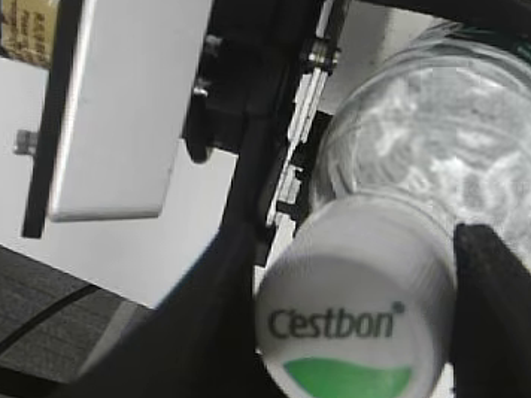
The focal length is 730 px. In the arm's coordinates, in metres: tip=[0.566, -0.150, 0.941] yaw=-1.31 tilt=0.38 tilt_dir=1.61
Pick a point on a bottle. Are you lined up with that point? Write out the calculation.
Bottle: pixel (457, 149)
Spot straight below the gripper: (357, 284)
Offset right in the picture ≈ 0.006 m
Offset up in the picture ≈ 0.008 m
Picture right, in the arm's axes = (cos(yaw), sin(yaw)) = (cos(-1.31), sin(-1.31)) = (0.258, -0.966)
Picture up, in the arm's axes = (-sin(yaw), cos(yaw)) = (0.966, 0.258)
Move = offset right × picture right + offset up × picture up = 0.006 × (0.258, -0.966) + 0.008 × (0.966, 0.258) = (0.009, -0.004) m
Goal = tip + move = (0.566, -0.150) + (0.009, -0.004) = (0.575, -0.154) m
Distance to move = √(0.009² + (-0.004)²) = 0.010 m
Lined up (within 0.02 m)? 0.010 < 0.02, so yes
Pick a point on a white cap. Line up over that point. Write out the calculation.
White cap: pixel (355, 333)
Spot straight below the gripper: (357, 284)
Offset right in the picture ≈ 0.005 m
Offset up in the picture ≈ 0.000 m
Picture right, in the arm's axes = (cos(yaw), sin(yaw)) = (cos(-1.31), sin(-1.31)) = (0.258, -0.966)
Picture up, in the arm's axes = (-sin(yaw), cos(yaw)) = (0.966, 0.258)
Move = offset right × picture right + offset up × picture up = 0.005 × (0.258, -0.966) + 0.000 × (0.966, 0.258) = (0.001, -0.005) m
Goal = tip + move = (0.566, -0.150) + (0.001, -0.005) = (0.567, -0.155) m
Distance to move = √(0.001² + (-0.005)²) = 0.005 m
Lined up already (within 0.02 m)? 0.005 < 0.02, so yes
